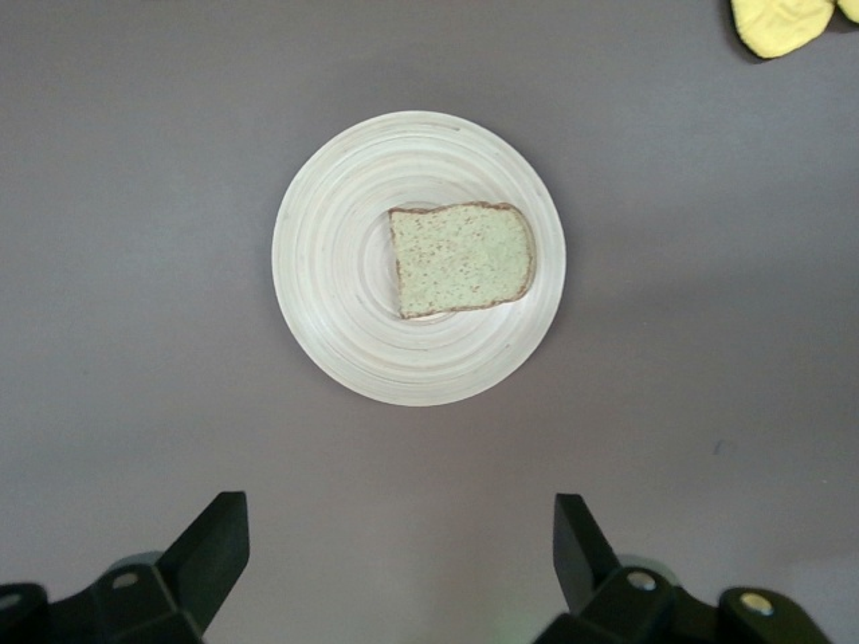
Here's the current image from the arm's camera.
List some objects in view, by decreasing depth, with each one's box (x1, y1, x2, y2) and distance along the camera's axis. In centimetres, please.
- white round plate: [272, 111, 565, 407], 56.3 cm
- bread slice: [389, 201, 536, 319], 53.8 cm

